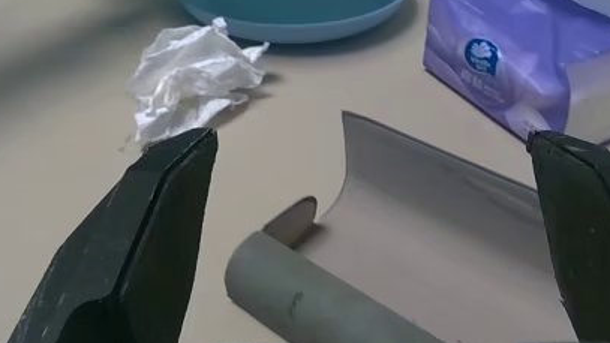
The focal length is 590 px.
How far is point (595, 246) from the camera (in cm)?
9.3
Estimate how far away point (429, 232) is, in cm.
26.5
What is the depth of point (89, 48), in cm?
42.2
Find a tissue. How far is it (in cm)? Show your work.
Pixel: (191, 75)
Edge pixels: (181, 27), (210, 120)
Apparent size = √((210 - 181)² + (120 - 27)²) = 97 px
Physical size ≈ 5.9 cm
Distance = focal length × physical size / apparent size = 590 × 5.9 / 97 = 35.9 cm
